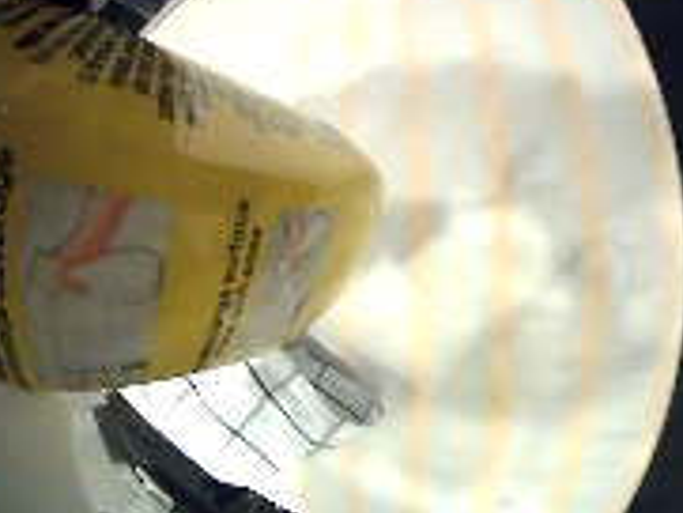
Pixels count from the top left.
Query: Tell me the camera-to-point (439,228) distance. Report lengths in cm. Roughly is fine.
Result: ~21 cm
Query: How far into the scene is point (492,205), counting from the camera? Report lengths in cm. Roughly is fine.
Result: ~19 cm
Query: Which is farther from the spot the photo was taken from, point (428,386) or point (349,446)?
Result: point (349,446)
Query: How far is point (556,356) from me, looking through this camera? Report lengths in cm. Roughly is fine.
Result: ~17 cm
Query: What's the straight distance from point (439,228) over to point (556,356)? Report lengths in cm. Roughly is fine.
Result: ~13 cm
